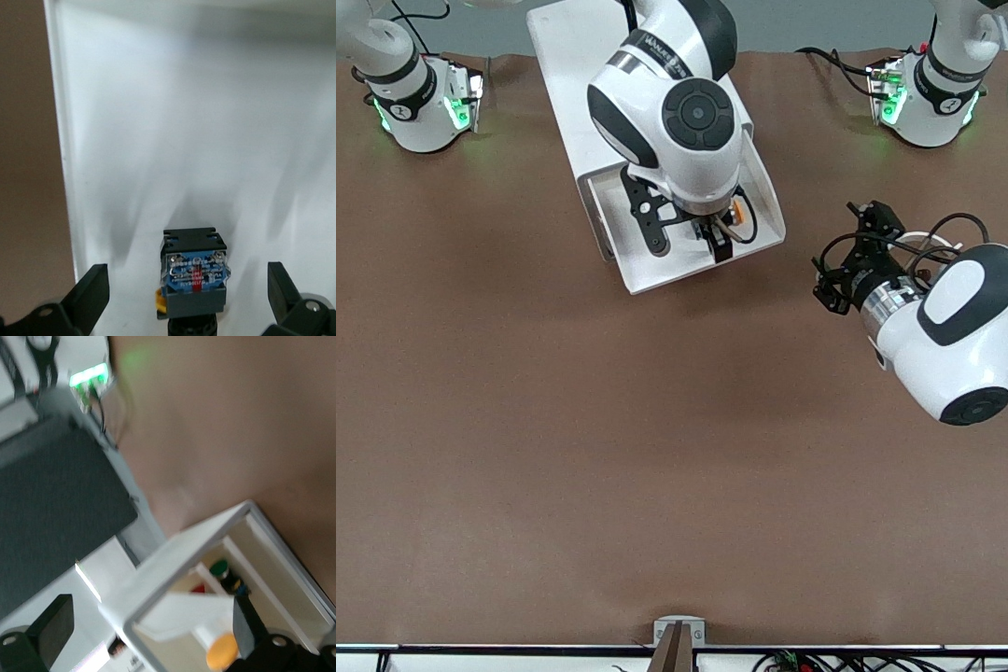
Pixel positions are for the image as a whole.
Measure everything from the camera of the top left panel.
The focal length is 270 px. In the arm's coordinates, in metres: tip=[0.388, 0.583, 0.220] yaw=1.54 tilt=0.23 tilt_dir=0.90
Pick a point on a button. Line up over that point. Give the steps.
Button: pixel (192, 274)
Where the gripper would land: (188, 267)
Error right in the picture ≈ 0.001 m
Error up in the picture ≈ 0.006 m (measured parallel to the ground, though from here the point appears below the landing spot)
Picture right, in the arm's axes = (cos(yaw), sin(yaw)) = (cos(1.54), sin(1.54)) = (0.031, 1.000)
Picture up, in the arm's axes = (-sin(yaw), cos(yaw)) = (-1.000, 0.031)
Move = error right × picture right + error up × picture up = 0.001 × (0.031, 1.000) + 0.006 × (-1.000, 0.031) = (-0.006, 0.001) m
Target = tip + move = (0.388, 0.583) + (-0.006, 0.001) = (0.382, 0.584) m
Distance to move = √((-0.006)² + 0.001²) = 0.006 m
Already lined up (within 0.02 m)? 0.006 < 0.02, so yes
